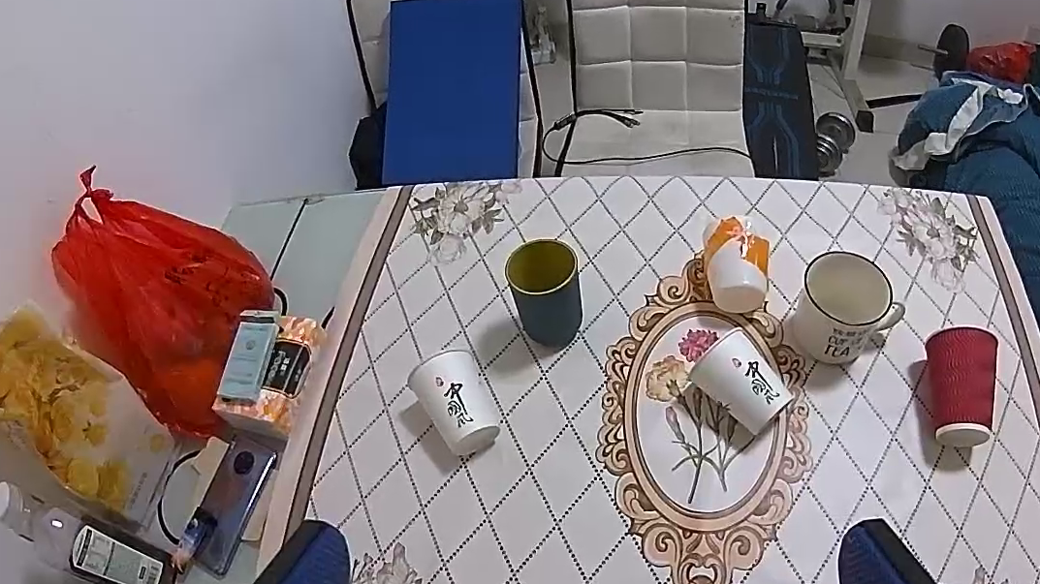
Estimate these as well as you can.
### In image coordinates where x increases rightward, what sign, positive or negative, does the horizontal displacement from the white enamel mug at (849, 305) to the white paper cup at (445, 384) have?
negative

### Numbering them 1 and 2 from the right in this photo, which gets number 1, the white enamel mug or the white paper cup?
the white enamel mug

